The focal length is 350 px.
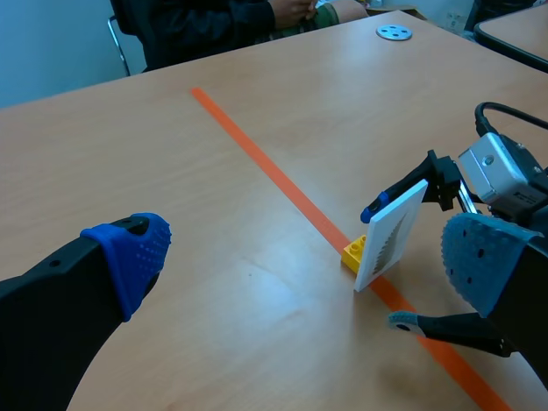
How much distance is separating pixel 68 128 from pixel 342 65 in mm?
444

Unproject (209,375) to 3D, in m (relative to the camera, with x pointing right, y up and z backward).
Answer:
(-0.051, -0.135, -0.270)

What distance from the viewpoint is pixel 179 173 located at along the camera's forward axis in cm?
42.1

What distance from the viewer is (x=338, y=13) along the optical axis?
2.910ft

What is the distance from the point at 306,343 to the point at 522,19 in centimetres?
93.4

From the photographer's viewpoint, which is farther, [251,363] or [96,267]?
[251,363]

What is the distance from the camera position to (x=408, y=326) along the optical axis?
0.24 metres

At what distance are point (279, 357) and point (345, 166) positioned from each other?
9.79 inches

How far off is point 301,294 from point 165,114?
1.103ft

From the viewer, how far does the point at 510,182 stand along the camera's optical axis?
0.20 meters

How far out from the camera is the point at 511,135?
0.48 m

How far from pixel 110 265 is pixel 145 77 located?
556mm

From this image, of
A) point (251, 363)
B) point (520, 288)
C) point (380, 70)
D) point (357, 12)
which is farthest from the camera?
point (357, 12)

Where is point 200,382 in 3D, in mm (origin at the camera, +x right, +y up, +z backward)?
(-58, -139, -267)

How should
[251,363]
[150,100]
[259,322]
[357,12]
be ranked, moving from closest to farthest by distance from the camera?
[251,363]
[259,322]
[150,100]
[357,12]

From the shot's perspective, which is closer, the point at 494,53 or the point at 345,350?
the point at 345,350

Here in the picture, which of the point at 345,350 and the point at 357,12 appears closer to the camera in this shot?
the point at 345,350

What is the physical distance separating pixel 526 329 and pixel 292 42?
675mm

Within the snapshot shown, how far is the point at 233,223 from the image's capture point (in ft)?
1.22

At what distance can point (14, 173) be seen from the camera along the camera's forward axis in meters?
0.42

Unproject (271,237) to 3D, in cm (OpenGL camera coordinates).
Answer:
(-0.3, -3.4, -35.9)

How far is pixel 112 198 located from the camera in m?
0.39

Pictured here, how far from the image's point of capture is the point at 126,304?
9.4cm
